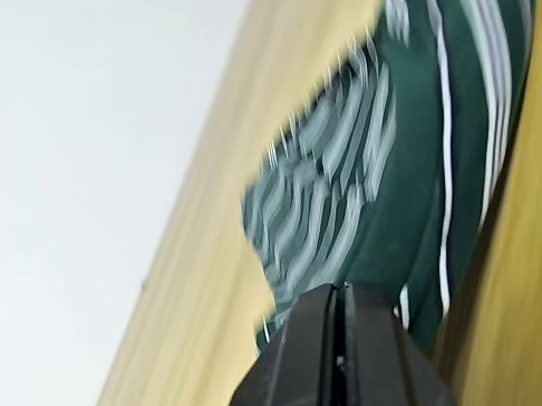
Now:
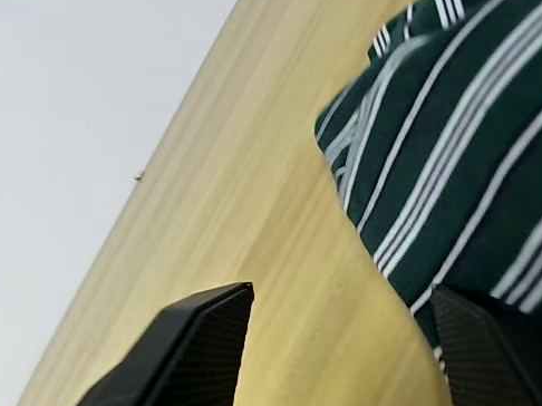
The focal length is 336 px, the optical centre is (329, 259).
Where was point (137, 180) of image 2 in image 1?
[142, 288]
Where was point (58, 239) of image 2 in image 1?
[85, 339]
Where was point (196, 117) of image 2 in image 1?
[181, 233]
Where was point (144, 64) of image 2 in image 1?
[139, 205]
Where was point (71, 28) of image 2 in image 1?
[89, 193]
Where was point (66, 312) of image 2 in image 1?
[93, 399]
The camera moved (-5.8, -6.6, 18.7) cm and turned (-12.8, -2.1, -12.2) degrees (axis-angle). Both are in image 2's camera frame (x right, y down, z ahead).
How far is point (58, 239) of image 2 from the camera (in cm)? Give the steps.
Same point in image 1: (85, 339)
Lens distortion: small
With the camera's turn undone = (85, 339) rotated by (12.8, 2.1, 12.2) degrees = (103, 212)
Parallax in x = 103 - 58 = 45 px
Pixels from centre = 103 - 329 = -226 px
Depth = (focal length × move right - pixels from centre × move ahead) / parallax = (336 × (-5.8) - (-226) × 18.7) / 45 = (-1948.8 - (-4226.2)) / 45 = 2277.4 / 45 = 50.6 cm
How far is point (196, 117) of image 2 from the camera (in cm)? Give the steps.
Same point in image 1: (181, 233)
Lens distortion: small
With the camera's turn undone = (181, 233) rotated by (12.8, 2.1, 12.2) degrees = (205, 125)
Parallax in x = 205 - 196 = 9 px, too small to triangulate
Depth ≈ 43.9 cm
